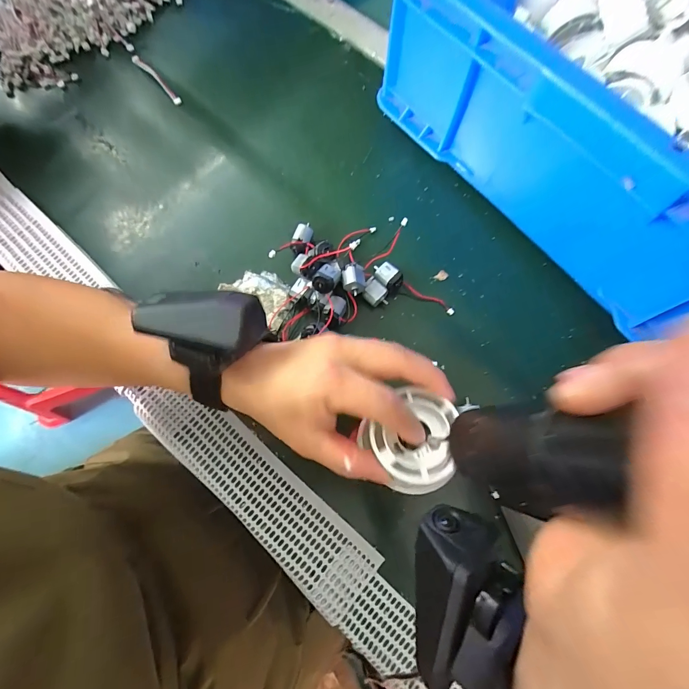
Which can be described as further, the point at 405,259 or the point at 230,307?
the point at 405,259

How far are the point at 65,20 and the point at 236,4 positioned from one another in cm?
18.2

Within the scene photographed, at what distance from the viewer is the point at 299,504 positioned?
0.912ft

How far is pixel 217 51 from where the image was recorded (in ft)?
1.261

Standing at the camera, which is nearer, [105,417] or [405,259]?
[405,259]

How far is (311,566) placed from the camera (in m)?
0.265

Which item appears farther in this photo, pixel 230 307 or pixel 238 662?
pixel 238 662

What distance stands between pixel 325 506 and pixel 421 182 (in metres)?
0.308

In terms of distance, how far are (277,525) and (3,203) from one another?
385 millimetres

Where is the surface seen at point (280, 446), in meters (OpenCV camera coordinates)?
(-0.052, 0.082, 0.290)

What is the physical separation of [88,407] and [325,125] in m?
0.988

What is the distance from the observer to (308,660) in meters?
0.391

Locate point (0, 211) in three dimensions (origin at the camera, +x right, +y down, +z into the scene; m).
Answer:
(-0.320, -0.123, 0.334)

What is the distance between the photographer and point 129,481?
0.346 metres

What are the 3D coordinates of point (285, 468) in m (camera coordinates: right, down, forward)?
(-0.047, 0.099, 0.285)

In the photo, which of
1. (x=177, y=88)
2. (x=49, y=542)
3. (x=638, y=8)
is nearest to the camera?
(x=49, y=542)

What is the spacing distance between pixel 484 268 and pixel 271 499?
272mm

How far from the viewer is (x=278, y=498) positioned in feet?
0.915

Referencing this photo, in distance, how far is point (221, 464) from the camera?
0.933 feet

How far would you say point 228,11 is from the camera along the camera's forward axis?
387 mm

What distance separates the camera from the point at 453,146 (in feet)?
1.066

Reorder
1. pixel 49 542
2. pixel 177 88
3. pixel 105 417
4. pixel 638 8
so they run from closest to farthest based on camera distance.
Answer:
pixel 49 542, pixel 638 8, pixel 177 88, pixel 105 417

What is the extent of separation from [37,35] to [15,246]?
0.252 m
